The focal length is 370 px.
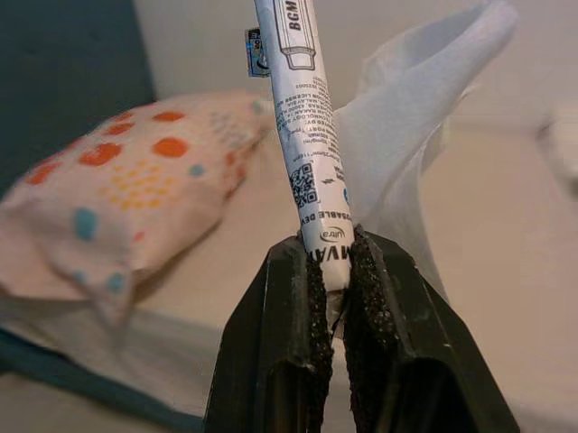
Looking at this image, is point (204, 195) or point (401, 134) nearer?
point (401, 134)

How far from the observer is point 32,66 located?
35.24 inches

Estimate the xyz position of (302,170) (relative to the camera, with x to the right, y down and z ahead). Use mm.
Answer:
(3, -11, 98)

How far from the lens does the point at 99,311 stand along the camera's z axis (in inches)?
21.25

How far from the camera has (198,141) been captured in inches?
28.03

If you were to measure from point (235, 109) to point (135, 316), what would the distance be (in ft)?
1.723

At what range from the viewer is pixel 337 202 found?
9.3 centimetres

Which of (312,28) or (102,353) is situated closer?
(312,28)

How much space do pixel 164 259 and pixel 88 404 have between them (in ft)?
1.819

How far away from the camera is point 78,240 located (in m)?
0.540

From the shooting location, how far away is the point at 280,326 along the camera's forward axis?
0.063 metres

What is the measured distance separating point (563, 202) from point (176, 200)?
799mm

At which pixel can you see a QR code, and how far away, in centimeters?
(304, 184), 9.6 centimeters

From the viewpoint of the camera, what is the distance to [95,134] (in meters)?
0.694

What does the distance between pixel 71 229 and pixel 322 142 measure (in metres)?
0.557

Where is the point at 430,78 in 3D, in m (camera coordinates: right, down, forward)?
(0.045, -0.043, 0.116)

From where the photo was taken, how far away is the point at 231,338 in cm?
6.5

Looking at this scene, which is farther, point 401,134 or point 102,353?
point 102,353
